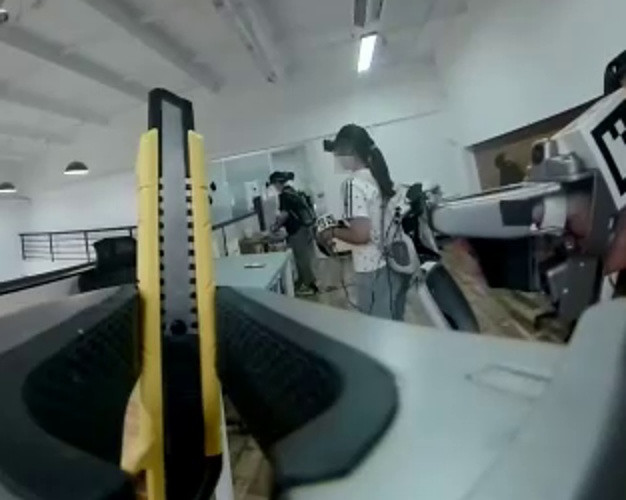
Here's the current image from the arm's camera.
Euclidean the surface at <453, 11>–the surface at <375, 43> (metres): 1.68
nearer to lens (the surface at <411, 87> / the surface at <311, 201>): surface at <311, 201>
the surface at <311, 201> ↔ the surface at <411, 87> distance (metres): 3.31
